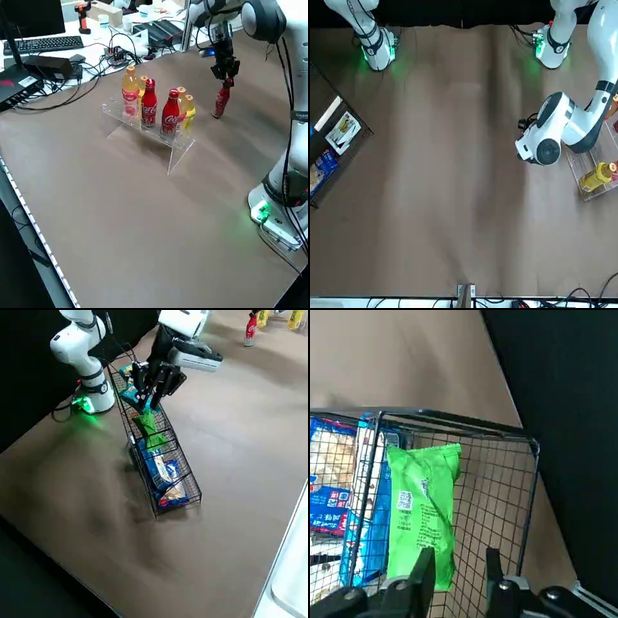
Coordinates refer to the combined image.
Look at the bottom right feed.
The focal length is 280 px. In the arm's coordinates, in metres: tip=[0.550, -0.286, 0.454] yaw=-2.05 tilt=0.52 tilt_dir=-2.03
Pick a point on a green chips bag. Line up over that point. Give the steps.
Green chips bag: pixel (423, 512)
Spot straight below the gripper: (446, 547)
Offset right in the image ≈ -0.012 m
Offset up in the image ≈ 0.022 m
Image right, in the arm's axes = (cos(yaw), sin(yaw)) = (cos(-2.05), sin(-2.05)) = (-0.461, -0.887)
Image up, in the arm's axes = (-sin(yaw), cos(yaw)) = (0.887, -0.461)
Move = offset right × image right + offset up × image up = -0.012 × (-0.461, -0.887) + 0.022 × (0.887, -0.461) = (0.025, 0.001) m
New position = tip + move = (0.550, -0.286) + (0.025, 0.001) = (0.575, -0.285) m
Distance to move = √(0.025² + 0.001²) = 0.025 m
Lined up before the move (within 0.02 m)? 0.025 ≥ 0.02, so no
